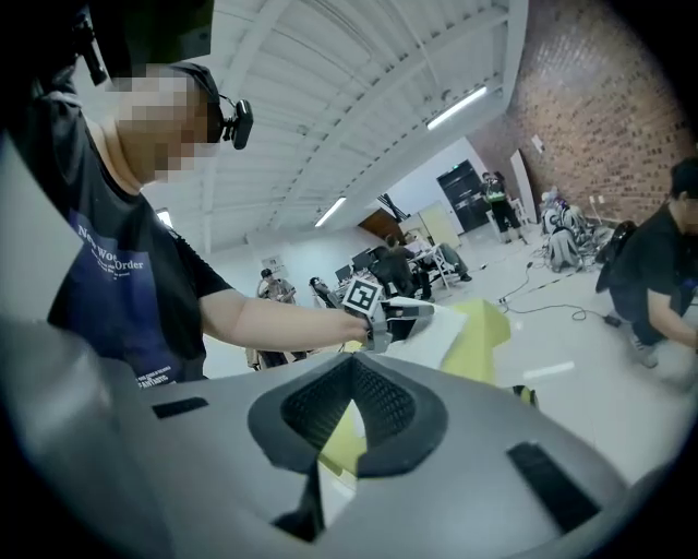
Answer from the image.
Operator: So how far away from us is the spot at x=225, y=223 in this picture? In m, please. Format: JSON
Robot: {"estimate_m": 2.65}
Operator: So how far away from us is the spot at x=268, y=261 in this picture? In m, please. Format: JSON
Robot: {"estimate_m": 3.57}
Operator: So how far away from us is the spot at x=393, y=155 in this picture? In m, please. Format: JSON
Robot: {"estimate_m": 2.97}
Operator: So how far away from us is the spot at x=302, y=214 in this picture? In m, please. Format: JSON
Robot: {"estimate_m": 4.08}
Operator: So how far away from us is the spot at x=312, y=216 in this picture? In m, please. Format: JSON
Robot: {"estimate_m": 4.51}
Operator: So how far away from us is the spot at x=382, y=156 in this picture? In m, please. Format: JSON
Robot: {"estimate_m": 3.09}
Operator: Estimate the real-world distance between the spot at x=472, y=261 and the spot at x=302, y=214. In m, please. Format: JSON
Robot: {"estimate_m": 4.18}
